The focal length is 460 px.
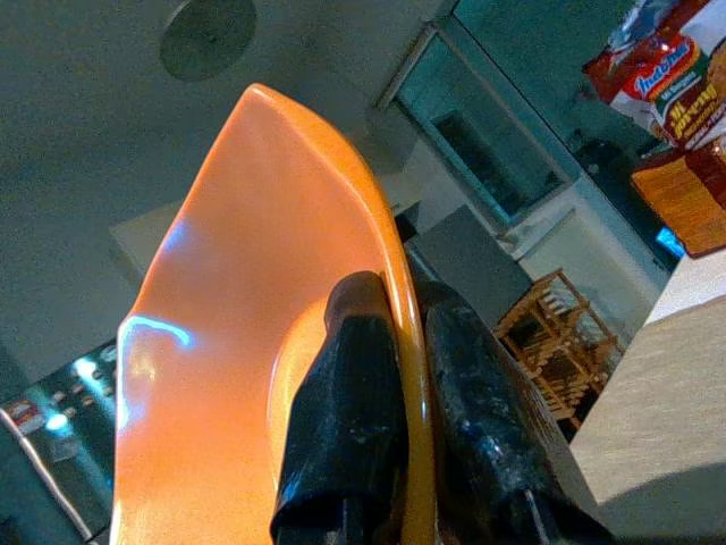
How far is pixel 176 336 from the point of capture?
0.659 feet

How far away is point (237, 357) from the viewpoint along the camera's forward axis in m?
0.19

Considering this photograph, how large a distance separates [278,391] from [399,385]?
12.1 centimetres

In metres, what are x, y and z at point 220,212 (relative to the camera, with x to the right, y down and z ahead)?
(-0.053, -0.021, 0.171)

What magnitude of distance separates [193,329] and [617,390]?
37.5 centimetres

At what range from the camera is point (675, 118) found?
45.0 centimetres

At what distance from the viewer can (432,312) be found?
74 mm

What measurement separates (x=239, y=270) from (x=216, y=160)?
44 mm

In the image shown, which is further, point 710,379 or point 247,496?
point 710,379

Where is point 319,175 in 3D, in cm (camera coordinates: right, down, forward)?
(-1.1, -2.4, 11.6)

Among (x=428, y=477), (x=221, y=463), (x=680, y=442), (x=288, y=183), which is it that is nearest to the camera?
(x=428, y=477)

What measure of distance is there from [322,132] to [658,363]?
1.318 ft

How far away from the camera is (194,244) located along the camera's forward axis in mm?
186

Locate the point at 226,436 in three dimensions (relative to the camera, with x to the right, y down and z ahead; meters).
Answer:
(-0.055, 0.066, 0.183)

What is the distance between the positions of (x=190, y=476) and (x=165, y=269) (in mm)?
84

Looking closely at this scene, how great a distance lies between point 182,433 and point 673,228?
539mm

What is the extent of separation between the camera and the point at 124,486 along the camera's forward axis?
18.5 centimetres

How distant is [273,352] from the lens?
0.18 meters

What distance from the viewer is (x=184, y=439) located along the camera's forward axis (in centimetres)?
18.9

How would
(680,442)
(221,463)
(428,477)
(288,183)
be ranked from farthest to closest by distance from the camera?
(680,442), (221,463), (288,183), (428,477)

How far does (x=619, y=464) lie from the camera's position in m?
0.33

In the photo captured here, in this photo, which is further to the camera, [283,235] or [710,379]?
[710,379]

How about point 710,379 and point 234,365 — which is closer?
point 234,365
